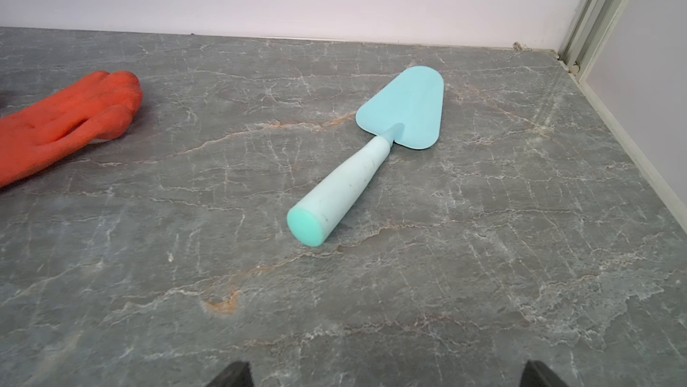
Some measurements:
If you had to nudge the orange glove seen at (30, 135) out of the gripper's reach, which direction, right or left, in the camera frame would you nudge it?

left

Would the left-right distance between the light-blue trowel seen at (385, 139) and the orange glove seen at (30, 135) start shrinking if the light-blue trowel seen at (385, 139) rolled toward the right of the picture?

no

